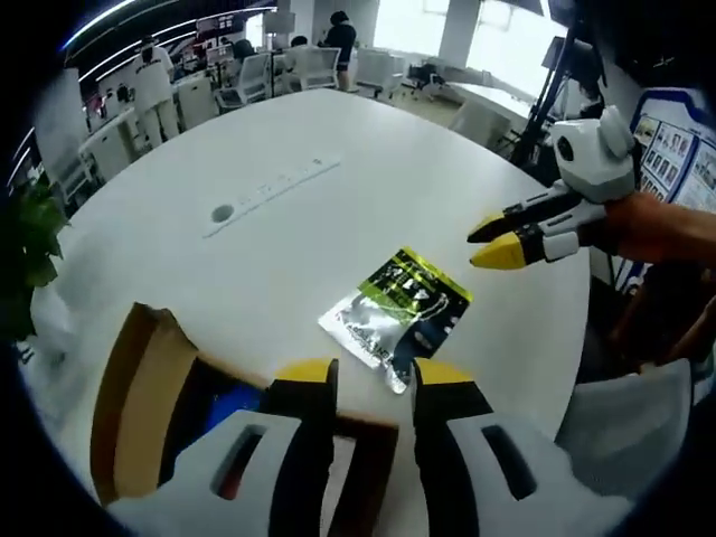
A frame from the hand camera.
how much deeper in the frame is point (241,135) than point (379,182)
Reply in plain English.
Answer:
My estimate is 94 millimetres.
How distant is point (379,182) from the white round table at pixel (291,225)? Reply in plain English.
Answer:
About 182 millimetres.
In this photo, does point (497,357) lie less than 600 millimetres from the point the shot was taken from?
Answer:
Yes
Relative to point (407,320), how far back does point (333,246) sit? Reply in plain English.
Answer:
Estimated 53 millimetres.
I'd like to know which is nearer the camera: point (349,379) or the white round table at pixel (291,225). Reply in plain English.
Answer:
The nearer one is point (349,379).
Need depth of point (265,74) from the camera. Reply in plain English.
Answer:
Depth: 2006 millimetres.
